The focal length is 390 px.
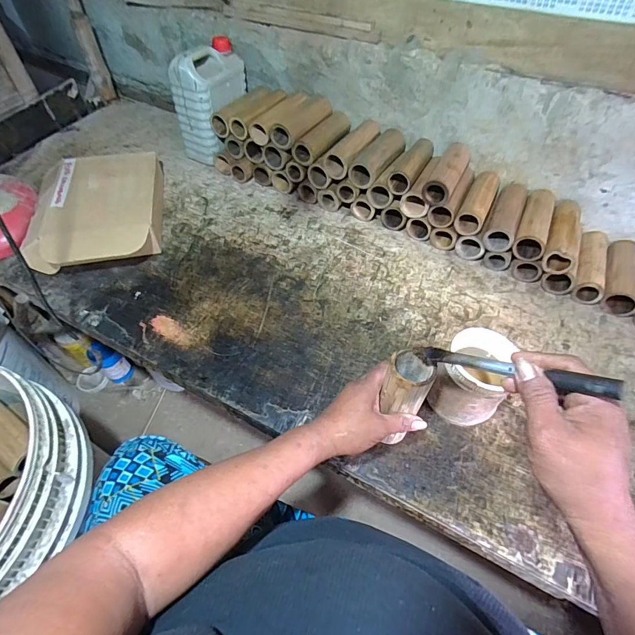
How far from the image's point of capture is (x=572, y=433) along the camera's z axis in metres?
0.28

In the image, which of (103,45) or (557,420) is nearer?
(557,420)

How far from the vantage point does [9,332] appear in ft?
2.98

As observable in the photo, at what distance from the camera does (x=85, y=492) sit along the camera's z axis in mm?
607

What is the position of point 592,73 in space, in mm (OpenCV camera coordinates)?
(497, -441, 701)

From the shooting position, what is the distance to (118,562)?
29.9 cm

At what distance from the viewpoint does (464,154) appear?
0.81m

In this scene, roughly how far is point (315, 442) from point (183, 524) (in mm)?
156

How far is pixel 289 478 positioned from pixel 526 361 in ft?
0.85

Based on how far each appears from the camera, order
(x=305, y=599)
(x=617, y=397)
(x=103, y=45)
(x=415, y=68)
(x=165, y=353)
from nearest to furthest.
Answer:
(x=617, y=397)
(x=305, y=599)
(x=165, y=353)
(x=415, y=68)
(x=103, y=45)

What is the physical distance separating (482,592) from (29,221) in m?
1.00

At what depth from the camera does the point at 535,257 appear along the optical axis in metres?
0.74

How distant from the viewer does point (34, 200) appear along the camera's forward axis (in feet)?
2.77

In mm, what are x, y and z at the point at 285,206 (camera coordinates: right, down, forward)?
(-75, -259, 906)

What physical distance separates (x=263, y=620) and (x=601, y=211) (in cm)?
91.3

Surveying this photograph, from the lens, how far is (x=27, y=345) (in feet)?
3.24

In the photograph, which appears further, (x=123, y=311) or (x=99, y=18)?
(x=99, y=18)

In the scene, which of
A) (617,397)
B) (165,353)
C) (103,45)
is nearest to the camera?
(617,397)

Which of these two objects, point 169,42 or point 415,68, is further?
point 169,42

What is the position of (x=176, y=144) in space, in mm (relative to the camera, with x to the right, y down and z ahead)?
(-389, -477, 1070)

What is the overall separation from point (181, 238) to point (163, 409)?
1.918 feet

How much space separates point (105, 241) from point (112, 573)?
1.980ft

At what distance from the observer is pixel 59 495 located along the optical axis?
0.57 m
